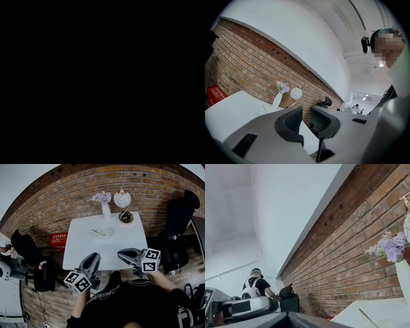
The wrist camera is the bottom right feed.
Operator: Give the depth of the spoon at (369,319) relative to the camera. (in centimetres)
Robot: 44.1 centimetres
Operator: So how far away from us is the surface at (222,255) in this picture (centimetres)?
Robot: 246.7 centimetres
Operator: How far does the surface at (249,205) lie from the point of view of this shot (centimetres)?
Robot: 221.0 centimetres
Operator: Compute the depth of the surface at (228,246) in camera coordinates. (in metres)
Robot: 2.654 metres
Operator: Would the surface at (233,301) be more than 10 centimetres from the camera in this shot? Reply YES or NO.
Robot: YES
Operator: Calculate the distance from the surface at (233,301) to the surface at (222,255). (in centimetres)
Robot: 330.8 centimetres
